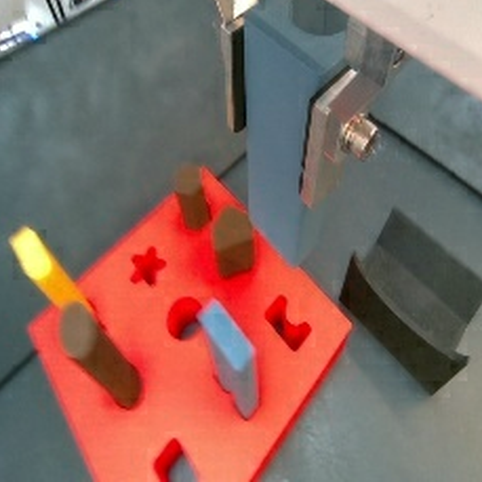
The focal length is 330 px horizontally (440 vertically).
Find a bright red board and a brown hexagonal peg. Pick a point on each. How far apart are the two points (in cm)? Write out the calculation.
Bright red board: at (182, 400), depth ≈ 29.4 cm
Brown hexagonal peg: at (232, 230), depth ≈ 31.5 cm
Offset in the image plane ≈ 12.2 cm
Depth offset = 31.5 − 29.4 = 2.1 cm
Distance = √(offset in the image plane² + depth offset²) = √(12.2² + 2.1²) = 12.4 cm
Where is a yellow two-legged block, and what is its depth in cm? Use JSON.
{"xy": [38, 262], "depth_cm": 24.6}
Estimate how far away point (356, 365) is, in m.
0.353
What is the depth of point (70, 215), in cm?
37.8
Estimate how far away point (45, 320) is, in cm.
33.1
